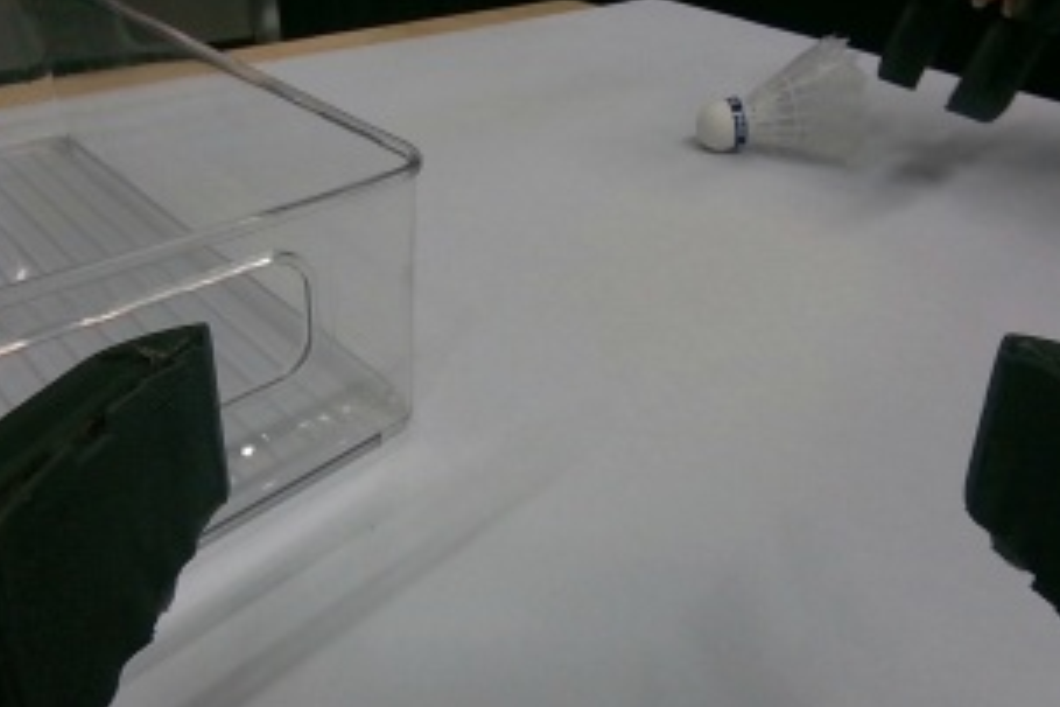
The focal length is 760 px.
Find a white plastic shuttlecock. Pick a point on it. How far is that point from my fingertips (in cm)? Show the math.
Where the fingertips would meet: pixel (589, 379), depth: about 11.4 cm
White plastic shuttlecock: pixel (799, 113), depth: about 39.8 cm
Ahead = object depth - fingertip depth = 39.8 - 11.4 = 28.4 cm
Right of the fingertips: about 13.5 cm
Down from the fingertips: about -12.1 cm
Distance = sqrt(ahead^2 + right^2 + down^2) = sqrt(28.4^2 + 13.5^2 + (-12.1)^2) = 33.7 cm
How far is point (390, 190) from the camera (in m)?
0.161
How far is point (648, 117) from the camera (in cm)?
43.3
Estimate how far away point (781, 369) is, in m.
0.250
